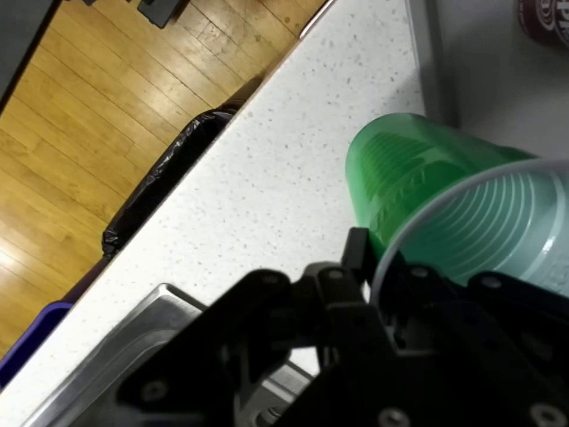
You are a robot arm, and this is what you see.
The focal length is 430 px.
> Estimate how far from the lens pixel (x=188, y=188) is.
33.7 cm.
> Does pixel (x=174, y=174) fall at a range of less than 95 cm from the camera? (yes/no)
Yes.
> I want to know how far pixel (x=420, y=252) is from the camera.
20.4 cm.
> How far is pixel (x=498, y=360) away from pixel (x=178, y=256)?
31.0 cm.
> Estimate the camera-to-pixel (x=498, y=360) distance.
8.5 cm.
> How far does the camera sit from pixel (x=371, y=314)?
10.3 cm.
